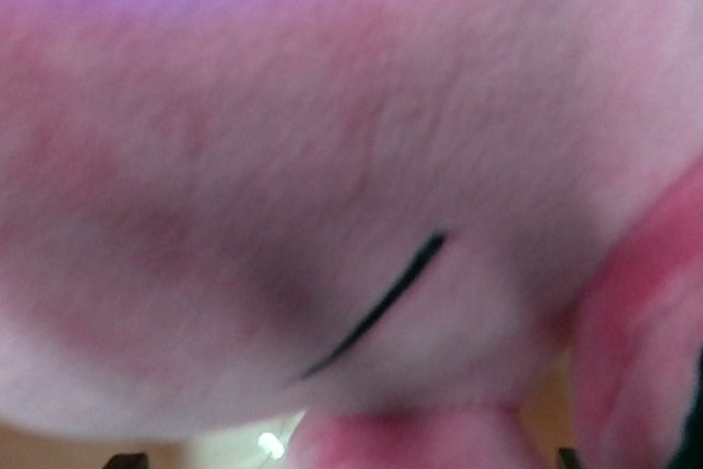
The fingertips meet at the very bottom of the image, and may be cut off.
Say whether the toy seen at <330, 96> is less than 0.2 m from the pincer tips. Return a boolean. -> true
